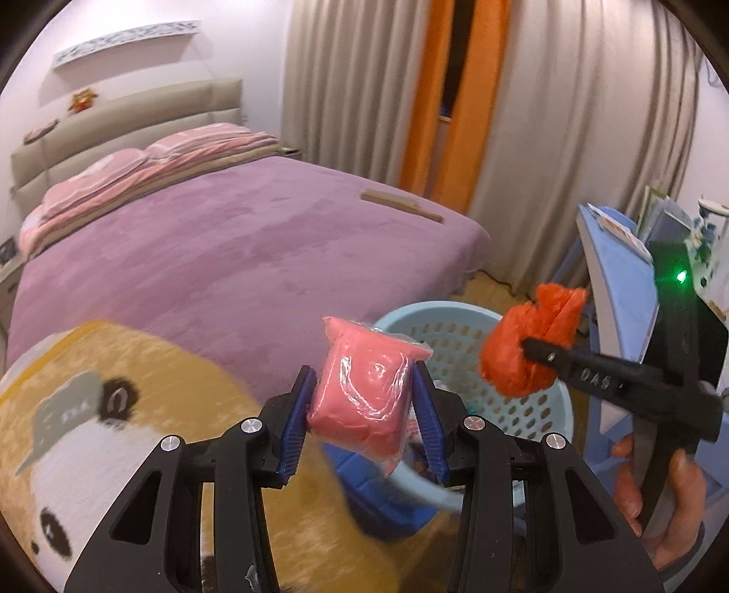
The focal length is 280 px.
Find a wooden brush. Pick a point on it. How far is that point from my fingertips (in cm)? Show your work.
Where the fingertips would meet: pixel (365, 376), depth ≈ 13.1 cm
Wooden brush: pixel (400, 204), depth ≈ 104.9 cm
Forward = object depth - fingertip depth = 104.9 - 13.1 = 91.8 cm
Right of the fingertips ≈ 13.6 cm
Down from the fingertips ≈ -41.8 cm
Total distance = √(forward² + right² + down²) = √(91.8² + 13.6² + (-41.8)²) = 101.8 cm
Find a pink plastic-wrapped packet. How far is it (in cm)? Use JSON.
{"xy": [367, 392], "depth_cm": 10.9}
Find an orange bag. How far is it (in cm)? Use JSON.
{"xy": [506, 355], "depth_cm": 19.7}
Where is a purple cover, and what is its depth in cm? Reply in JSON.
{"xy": [218, 256], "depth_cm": 67.2}
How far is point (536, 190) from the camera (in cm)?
128.1
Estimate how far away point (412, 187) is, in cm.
174.2
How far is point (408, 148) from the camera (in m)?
1.63
